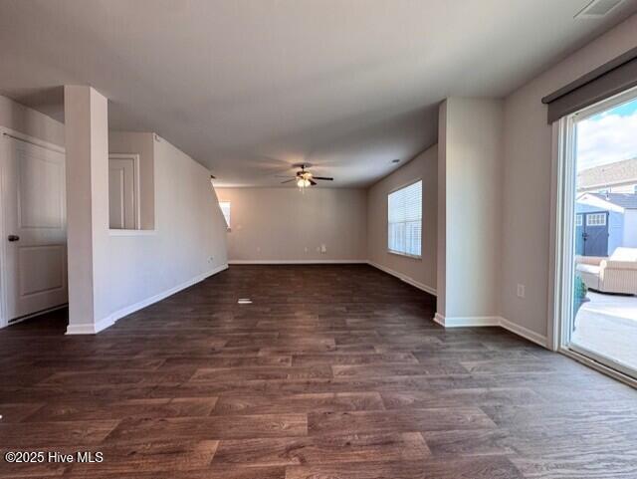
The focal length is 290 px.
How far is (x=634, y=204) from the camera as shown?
1945mm

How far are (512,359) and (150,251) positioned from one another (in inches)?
172

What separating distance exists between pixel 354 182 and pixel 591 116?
20.0 feet

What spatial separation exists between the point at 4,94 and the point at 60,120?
28.0 inches

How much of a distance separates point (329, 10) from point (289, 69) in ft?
2.41

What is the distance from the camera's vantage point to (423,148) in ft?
15.8

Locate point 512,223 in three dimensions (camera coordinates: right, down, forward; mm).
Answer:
(1958, -161, 2934)

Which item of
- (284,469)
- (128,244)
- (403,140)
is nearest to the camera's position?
(284,469)

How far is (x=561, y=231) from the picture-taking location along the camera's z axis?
240cm

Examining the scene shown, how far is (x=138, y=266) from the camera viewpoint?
3.81 meters

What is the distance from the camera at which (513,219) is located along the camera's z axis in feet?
9.58

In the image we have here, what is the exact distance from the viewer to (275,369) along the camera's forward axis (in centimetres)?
211

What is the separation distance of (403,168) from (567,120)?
3812 millimetres

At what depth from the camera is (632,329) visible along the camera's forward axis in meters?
2.38

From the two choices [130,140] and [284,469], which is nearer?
[284,469]

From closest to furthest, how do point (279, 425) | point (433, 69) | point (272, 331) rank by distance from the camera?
point (279, 425) → point (433, 69) → point (272, 331)

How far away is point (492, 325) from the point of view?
10.1 feet

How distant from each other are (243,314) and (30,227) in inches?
104

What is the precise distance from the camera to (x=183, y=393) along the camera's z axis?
179 cm

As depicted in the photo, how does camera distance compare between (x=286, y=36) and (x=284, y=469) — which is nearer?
(x=284, y=469)

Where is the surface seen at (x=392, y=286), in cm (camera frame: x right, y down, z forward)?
(139, 88, 543)

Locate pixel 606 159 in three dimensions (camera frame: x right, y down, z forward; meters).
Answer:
(2.12, -0.59, 2.13)

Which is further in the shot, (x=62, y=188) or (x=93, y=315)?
(x=62, y=188)
